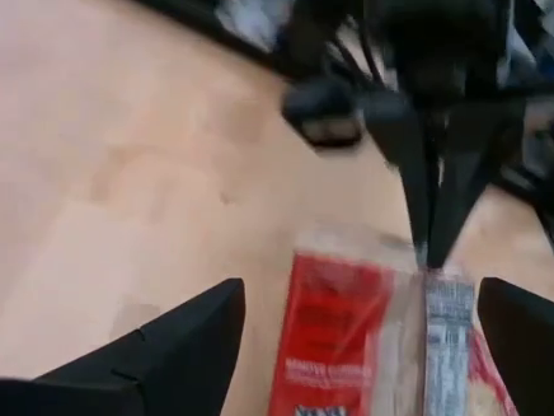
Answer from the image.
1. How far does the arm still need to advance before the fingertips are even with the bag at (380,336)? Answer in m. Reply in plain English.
Around 0.056 m to go.
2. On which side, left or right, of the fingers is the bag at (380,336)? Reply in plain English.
Right, I think.
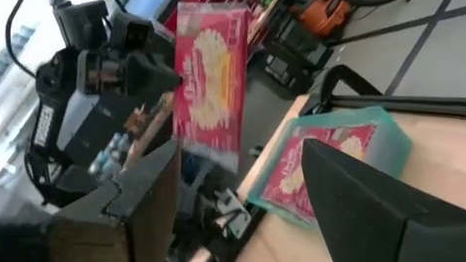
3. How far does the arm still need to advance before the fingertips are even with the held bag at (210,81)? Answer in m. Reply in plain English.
Around 0.248 m to go.
